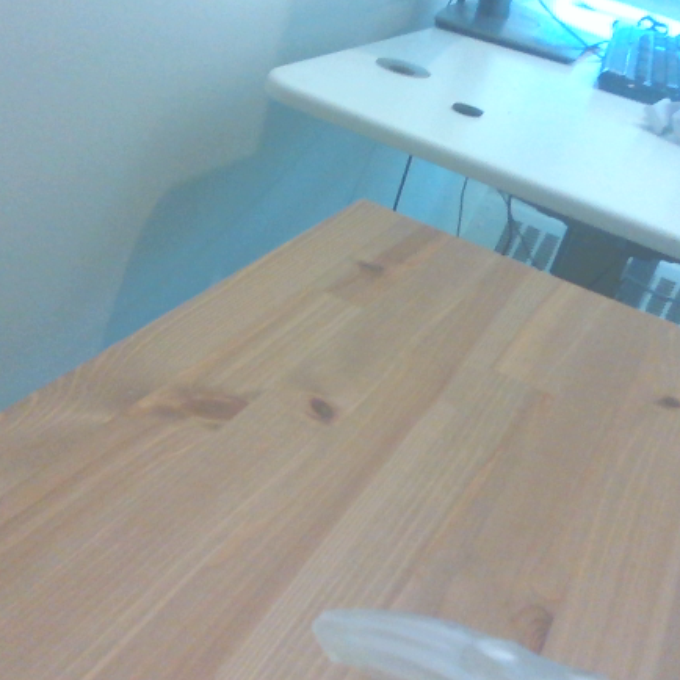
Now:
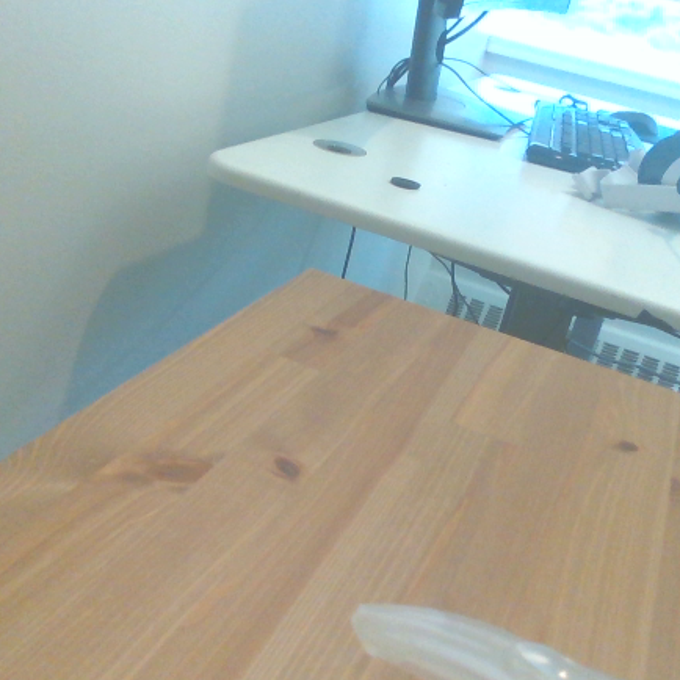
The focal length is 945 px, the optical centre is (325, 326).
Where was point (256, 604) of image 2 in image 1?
[280, 546]
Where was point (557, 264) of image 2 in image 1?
[617, 203]
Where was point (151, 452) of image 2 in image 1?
[187, 386]
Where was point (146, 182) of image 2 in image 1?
[202, 98]
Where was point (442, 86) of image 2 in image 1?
[516, 3]
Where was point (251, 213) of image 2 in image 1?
[308, 132]
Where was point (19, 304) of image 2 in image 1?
[72, 218]
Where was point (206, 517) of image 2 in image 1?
[237, 456]
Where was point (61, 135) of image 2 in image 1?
[118, 48]
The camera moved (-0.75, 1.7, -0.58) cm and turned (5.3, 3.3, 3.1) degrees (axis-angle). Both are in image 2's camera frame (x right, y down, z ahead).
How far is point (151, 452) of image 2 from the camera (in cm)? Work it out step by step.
In image 1: (187, 386)
Lens distortion: small
Without the rotation = (187, 386) rotated by (-5.3, -3.3, -3.1) degrees = (135, 485)
Parallax in y = 485 - 452 = 33 px
Pixels from centre = 485 - 326 = 159 px
Depth = (focal length * move down - pixels from centre * move ahead) / parallax = (945 * 1.7 - 159 * (-0.58)) / 33 = (1606.5 - (-92.22)) / 33 = 1698.72 / 33 = 51.5 cm
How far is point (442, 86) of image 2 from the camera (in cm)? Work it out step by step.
In image 1: (516, 3)
Lens distortion: small
Without the rotation = (516, 3) rotated by (-5.3, -3.3, -3.1) degrees = (441, 92)
Parallax in y = 92 - 86 = 6 px, too small to triangulate
Estimated depth ≈ 196.4 cm
